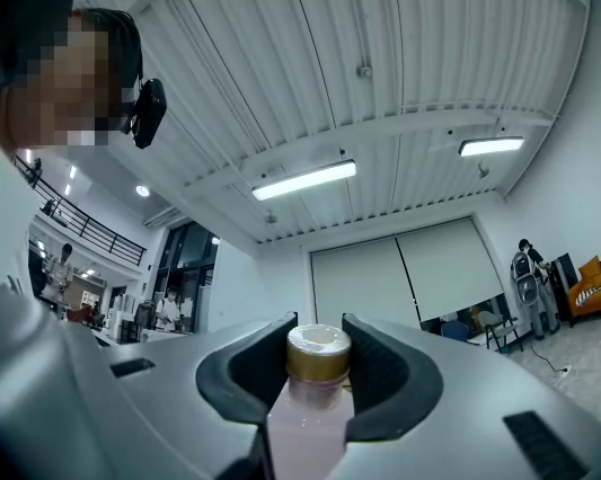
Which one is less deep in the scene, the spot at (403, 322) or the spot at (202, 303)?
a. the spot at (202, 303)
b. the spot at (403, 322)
b
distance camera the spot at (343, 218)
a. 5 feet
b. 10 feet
b
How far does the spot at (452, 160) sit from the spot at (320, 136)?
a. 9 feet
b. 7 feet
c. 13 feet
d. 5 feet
b
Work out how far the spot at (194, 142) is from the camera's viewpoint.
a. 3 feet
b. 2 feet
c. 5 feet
c
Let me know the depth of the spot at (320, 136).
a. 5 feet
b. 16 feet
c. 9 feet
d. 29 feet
a
